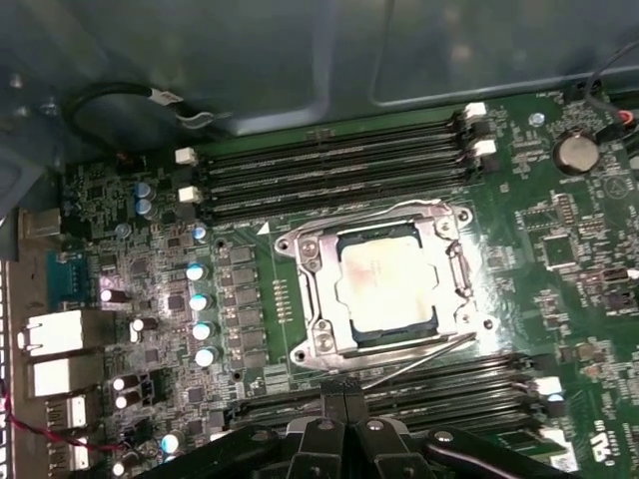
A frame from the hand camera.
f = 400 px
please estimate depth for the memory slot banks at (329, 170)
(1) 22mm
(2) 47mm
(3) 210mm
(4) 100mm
3
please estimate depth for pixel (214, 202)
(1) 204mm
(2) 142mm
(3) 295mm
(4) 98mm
1
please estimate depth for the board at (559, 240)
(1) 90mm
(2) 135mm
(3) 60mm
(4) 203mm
4
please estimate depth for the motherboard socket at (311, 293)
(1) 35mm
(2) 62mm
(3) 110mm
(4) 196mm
4
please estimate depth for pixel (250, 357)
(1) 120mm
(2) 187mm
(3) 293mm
2
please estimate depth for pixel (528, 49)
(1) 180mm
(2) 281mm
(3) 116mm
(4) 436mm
1
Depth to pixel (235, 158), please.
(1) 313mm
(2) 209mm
2
